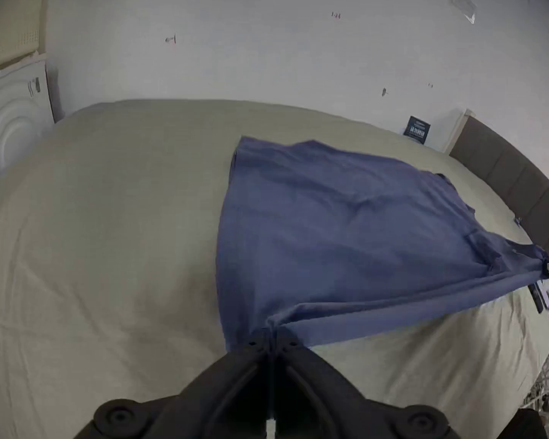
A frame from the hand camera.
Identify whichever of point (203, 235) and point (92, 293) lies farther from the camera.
Point (203, 235).
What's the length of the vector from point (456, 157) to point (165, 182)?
57.3in.
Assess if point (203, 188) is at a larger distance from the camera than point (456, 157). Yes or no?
No.
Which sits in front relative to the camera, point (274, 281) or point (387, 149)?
Point (274, 281).
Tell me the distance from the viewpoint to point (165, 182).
12.2in.
